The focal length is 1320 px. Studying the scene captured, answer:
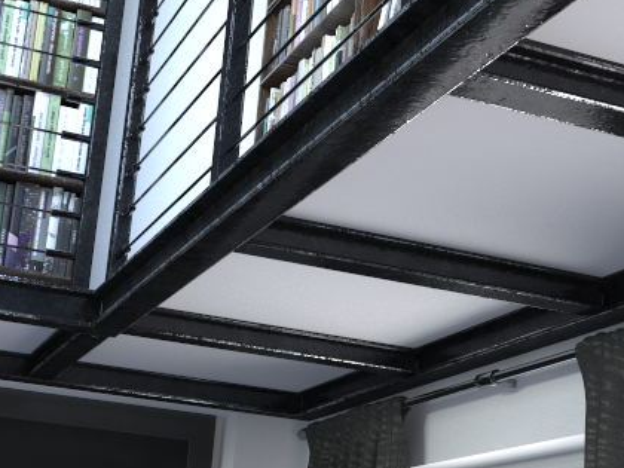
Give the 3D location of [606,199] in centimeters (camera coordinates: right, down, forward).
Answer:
(51, -6, 226)

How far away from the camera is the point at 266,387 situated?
4250 millimetres

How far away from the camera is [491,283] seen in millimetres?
2657

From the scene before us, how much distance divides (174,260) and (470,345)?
1.01 metres

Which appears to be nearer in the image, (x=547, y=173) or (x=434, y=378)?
(x=547, y=173)

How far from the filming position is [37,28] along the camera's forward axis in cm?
406

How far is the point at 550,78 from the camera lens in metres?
1.73

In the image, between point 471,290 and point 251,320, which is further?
point 251,320

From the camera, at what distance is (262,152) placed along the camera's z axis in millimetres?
2182

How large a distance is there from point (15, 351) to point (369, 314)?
131 centimetres

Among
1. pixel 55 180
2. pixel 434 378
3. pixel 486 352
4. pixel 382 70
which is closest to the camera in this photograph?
pixel 382 70

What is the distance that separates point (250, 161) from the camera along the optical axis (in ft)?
7.31

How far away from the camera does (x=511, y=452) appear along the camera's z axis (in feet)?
10.4

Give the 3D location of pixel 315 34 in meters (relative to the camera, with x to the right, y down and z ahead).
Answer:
(0.01, -0.63, 4.18)

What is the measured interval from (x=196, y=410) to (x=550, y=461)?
1493mm

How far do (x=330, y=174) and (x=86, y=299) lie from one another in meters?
1.39

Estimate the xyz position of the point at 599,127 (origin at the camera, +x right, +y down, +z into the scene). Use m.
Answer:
(0.39, -0.15, 1.78)

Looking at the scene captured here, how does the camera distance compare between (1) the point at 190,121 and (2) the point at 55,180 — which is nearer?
(2) the point at 55,180

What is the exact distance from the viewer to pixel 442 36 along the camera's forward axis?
1.54 metres

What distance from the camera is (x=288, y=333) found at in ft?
11.2

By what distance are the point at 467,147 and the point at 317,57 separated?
2.13 metres

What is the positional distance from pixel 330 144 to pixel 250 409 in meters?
2.44

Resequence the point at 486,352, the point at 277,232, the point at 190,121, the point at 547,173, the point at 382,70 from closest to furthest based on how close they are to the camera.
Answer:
the point at 382,70 → the point at 547,173 → the point at 277,232 → the point at 486,352 → the point at 190,121
